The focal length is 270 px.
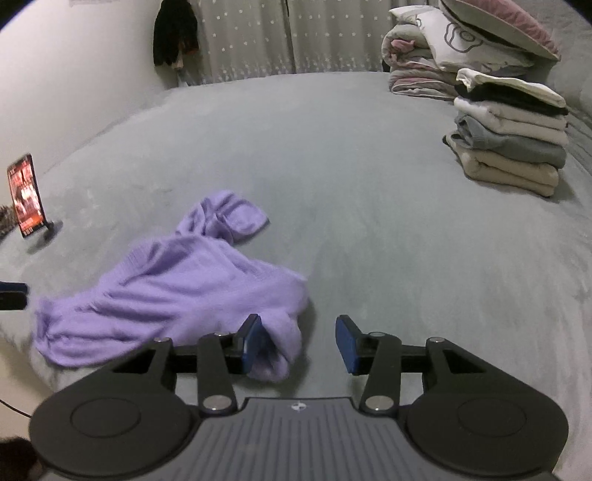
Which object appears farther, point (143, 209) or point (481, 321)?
point (143, 209)

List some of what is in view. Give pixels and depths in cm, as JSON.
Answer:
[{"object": "grey bed", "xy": [352, 221], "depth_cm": 32.0}]

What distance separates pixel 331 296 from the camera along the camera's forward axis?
0.811 feet

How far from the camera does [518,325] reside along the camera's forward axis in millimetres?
186

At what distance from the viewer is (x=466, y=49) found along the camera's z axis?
0.564 meters

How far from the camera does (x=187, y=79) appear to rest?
7.879 feet

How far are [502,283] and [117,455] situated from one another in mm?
310

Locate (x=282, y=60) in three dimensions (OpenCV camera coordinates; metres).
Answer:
(-0.144, -1.859, 2.153)

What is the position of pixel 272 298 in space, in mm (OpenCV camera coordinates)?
(-17, 29, 185)

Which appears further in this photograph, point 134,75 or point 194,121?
point 134,75

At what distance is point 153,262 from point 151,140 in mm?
698

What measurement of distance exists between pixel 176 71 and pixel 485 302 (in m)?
3.254

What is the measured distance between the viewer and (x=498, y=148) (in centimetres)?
31.7

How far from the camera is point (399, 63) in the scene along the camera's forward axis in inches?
31.00

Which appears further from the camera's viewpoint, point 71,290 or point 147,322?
point 71,290

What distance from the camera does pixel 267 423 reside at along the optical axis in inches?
2.05

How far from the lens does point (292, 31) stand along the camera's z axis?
74.98 inches

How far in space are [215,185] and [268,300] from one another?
30.6cm
